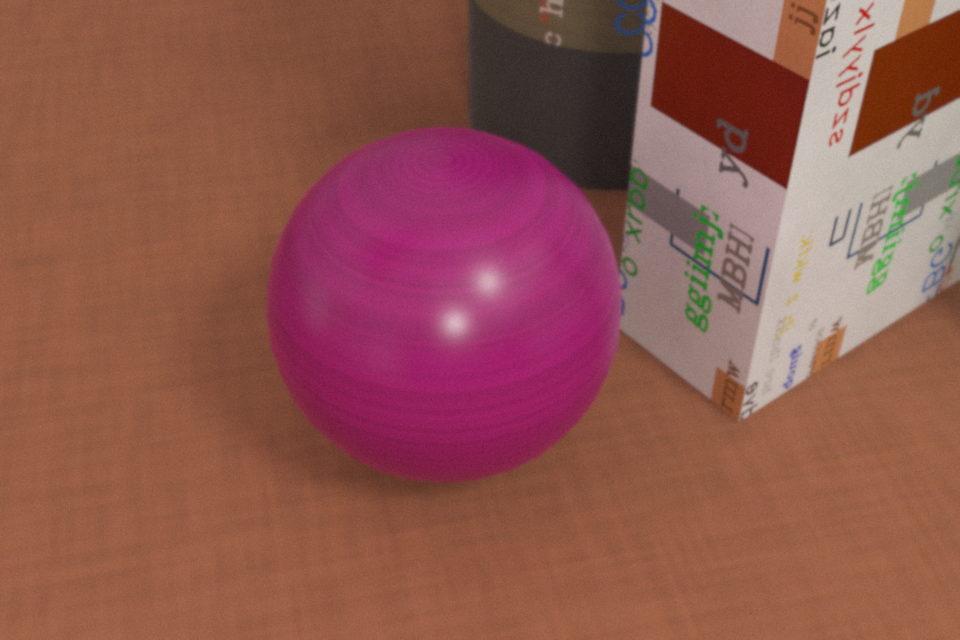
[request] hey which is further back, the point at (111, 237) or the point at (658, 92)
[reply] The point at (111, 237)
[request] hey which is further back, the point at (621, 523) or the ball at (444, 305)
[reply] The point at (621, 523)
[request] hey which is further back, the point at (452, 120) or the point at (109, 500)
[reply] The point at (452, 120)
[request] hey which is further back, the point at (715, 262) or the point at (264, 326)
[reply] The point at (264, 326)
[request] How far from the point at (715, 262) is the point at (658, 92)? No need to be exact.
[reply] About 35 mm
